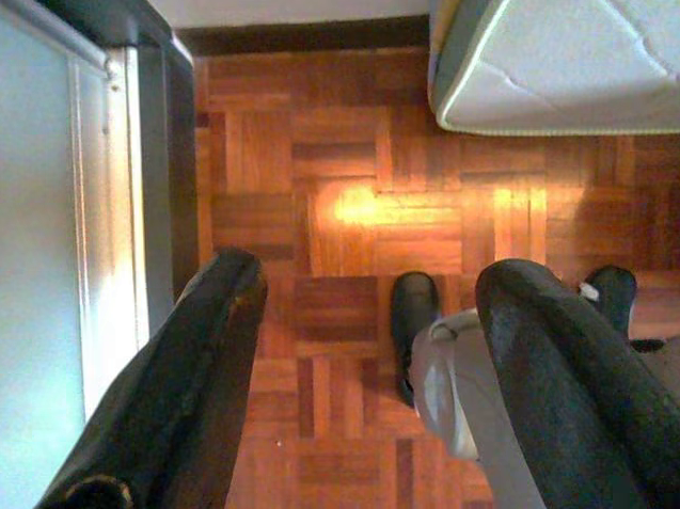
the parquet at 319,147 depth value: 657mm
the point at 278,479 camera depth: 672mm
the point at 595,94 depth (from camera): 456mm
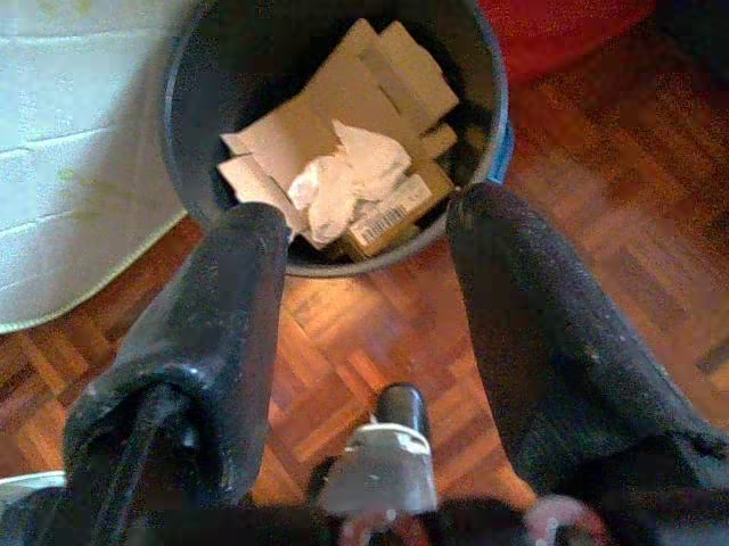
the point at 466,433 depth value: 624mm
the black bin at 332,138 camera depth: 522mm
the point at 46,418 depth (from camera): 716mm
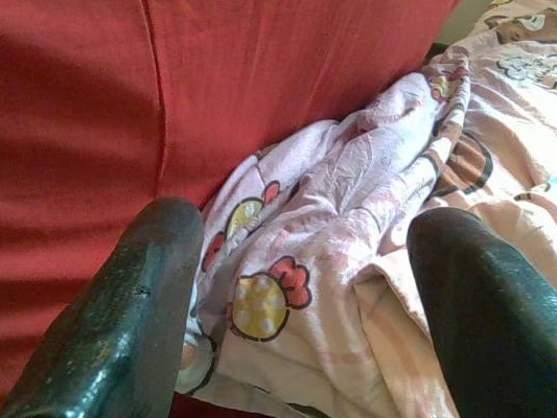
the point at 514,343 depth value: 63mm
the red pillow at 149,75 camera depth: 243mm
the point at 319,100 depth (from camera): 550mm
